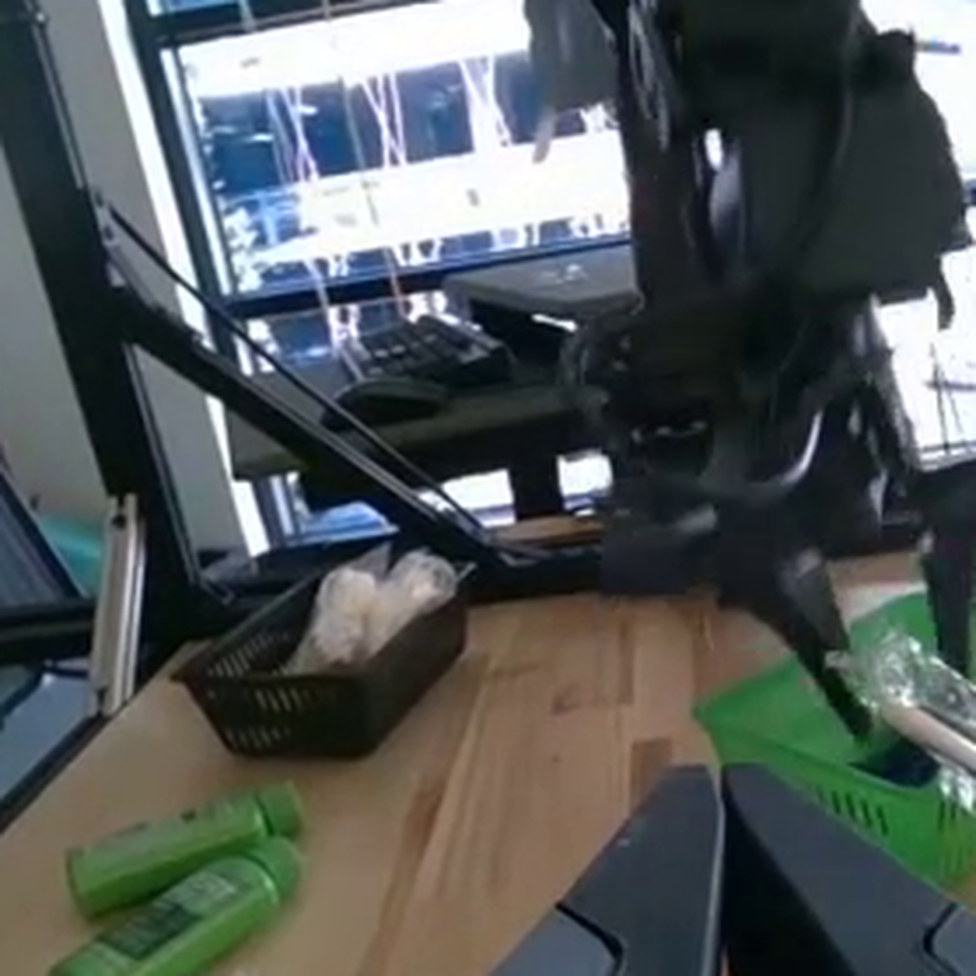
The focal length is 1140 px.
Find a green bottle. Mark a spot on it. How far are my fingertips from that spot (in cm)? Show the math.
Where the fingertips would meet: at (733, 803), depth ≈ 10.9 cm
Green bottle: at (155, 953), depth ≈ 41.6 cm
Forward = object depth - fingertip depth = 41.6 - 10.9 = 30.7 cm
Right of the fingertips ≈ -18.3 cm
Down from the fingertips ≈ 10.8 cm
Distance = √(forward² + right² + down²) = √(30.7² + (-18.3)² + 10.8²) = 37.3 cm
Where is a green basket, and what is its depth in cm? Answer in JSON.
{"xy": [925, 830], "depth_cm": 38.0}
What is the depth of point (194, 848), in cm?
48.0
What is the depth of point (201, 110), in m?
3.35
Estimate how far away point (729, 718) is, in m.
0.46
